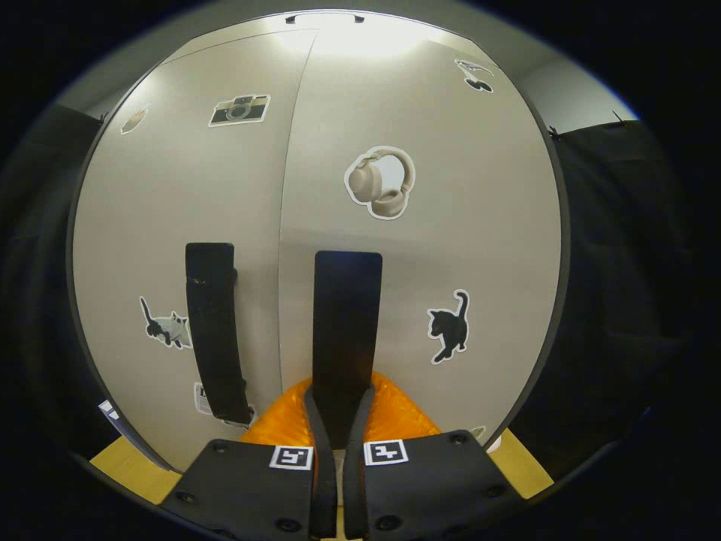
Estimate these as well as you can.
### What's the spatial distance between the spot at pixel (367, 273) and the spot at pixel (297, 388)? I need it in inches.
3.3 in

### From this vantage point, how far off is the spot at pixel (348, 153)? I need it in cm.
14.4 cm

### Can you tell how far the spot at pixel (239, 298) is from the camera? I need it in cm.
14.4 cm

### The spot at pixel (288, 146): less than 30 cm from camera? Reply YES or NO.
YES

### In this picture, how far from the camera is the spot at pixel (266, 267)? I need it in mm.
147 mm

